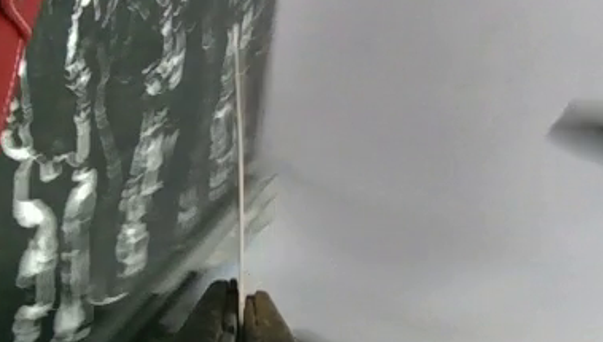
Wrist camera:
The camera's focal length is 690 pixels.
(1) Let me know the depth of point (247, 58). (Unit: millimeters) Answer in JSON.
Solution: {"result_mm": 581}
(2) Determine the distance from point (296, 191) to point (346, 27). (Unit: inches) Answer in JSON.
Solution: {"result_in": 7.1}
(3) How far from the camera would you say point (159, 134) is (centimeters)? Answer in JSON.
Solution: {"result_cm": 43.6}
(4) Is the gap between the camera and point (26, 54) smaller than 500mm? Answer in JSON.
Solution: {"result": true}
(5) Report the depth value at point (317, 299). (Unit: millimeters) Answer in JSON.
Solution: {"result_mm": 774}
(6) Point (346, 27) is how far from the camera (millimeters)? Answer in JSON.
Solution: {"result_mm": 660}
